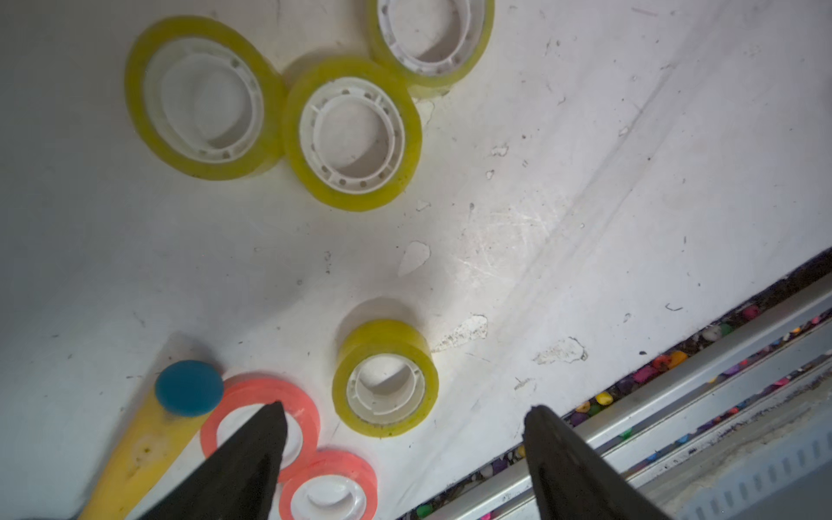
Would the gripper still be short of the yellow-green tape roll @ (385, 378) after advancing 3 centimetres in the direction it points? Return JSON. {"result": true}
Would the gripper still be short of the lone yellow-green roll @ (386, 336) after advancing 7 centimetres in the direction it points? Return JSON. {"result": false}
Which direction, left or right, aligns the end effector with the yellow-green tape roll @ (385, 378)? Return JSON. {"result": "left"}
